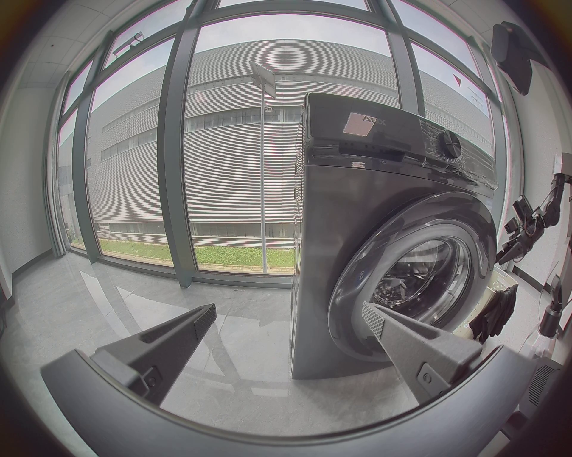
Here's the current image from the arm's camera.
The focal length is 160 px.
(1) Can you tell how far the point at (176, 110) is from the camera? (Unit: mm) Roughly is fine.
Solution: I'd estimate 687 mm.
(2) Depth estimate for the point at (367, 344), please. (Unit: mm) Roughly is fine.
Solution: Its depth is about 325 mm.
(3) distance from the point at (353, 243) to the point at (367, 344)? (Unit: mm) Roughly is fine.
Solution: approx 308 mm
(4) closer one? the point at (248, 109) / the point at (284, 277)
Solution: The point at (248, 109).
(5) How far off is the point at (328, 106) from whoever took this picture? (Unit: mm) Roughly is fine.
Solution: The camera is 197 mm from the point at (328, 106).
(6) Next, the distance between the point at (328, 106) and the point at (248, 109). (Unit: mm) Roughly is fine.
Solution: 813 mm
